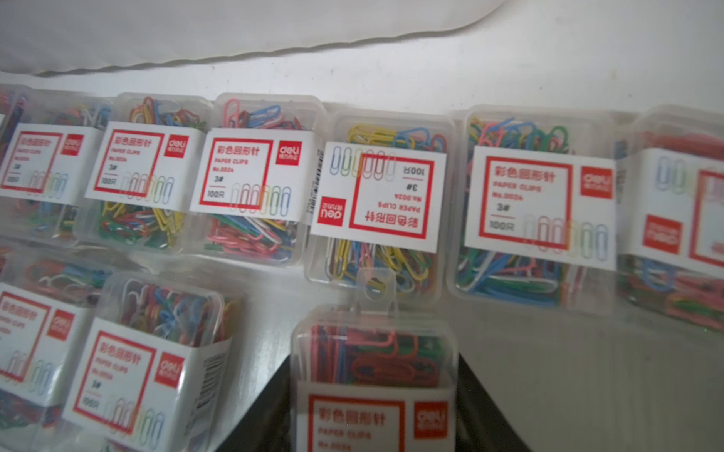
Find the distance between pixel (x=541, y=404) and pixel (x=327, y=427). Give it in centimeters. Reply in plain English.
As the crow flies, pixel (x=541, y=404) to pixel (x=327, y=427) is 8.6 cm.
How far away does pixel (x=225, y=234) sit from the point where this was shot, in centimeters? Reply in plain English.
Relative to the camera, pixel (x=225, y=234) sits at a depth of 11.2 cm.
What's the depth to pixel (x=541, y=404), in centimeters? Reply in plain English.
Relative to the camera, pixel (x=541, y=404) sits at a depth of 9.9 cm.
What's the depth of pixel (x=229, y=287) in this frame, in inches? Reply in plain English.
In camera coordinates, pixel (x=229, y=287) has a depth of 5.0 in.
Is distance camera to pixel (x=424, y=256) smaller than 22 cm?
yes
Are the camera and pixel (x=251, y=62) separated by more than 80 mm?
yes
